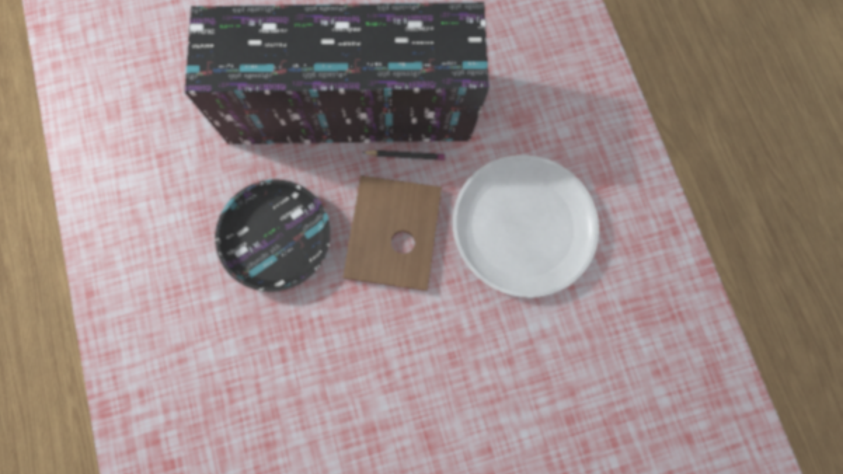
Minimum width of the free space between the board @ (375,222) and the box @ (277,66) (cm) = 3.9
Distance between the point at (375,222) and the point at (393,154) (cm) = 7.5
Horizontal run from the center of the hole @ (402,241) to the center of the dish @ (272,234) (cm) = 12.9
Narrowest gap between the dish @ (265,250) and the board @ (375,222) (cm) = 1.9
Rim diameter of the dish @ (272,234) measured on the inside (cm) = 10.7
